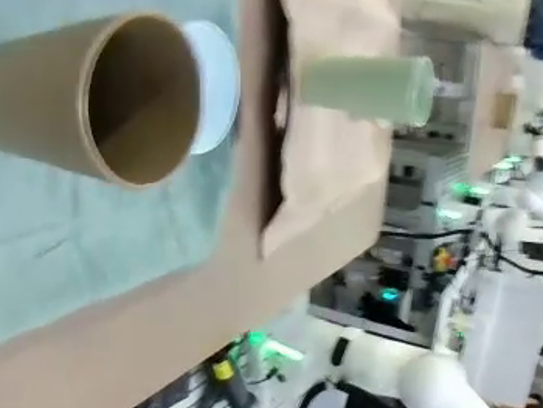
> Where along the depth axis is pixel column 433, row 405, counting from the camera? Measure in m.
About 0.9 m from the camera.
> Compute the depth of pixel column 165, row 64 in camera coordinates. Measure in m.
About 0.3 m from the camera.
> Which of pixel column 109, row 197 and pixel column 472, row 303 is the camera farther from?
Pixel column 472, row 303 is more distant.
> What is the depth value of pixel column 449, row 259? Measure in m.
2.5 m, roughly.
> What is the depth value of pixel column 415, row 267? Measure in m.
It's roughly 2.4 m from the lens.
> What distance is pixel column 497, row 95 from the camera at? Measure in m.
The camera is 2.4 m from pixel column 497, row 95.
